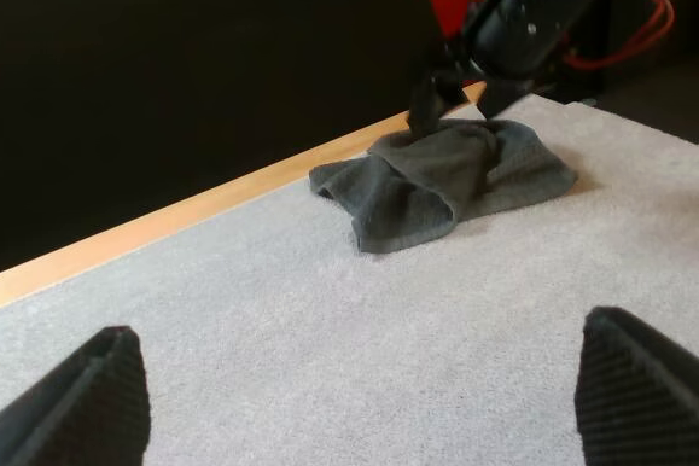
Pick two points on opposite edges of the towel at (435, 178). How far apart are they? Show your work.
Physical span ≈ 20.2 cm
Edge pixels: (347, 209), (540, 142)
Span in the image = √((540 − 347)² + (209 − 142)²) = 204 px
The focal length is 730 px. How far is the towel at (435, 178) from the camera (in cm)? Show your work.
Depth = focal length × physical span / span in the image = 730 × 20.2 / 204 = 72.3 cm
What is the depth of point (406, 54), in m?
1.569
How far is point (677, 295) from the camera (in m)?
0.549
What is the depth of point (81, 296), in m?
0.644
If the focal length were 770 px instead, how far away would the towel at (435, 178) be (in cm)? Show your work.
Depth = focal length × physical span / span in the image = 770 × 20.2 / 204 = 76.2 cm
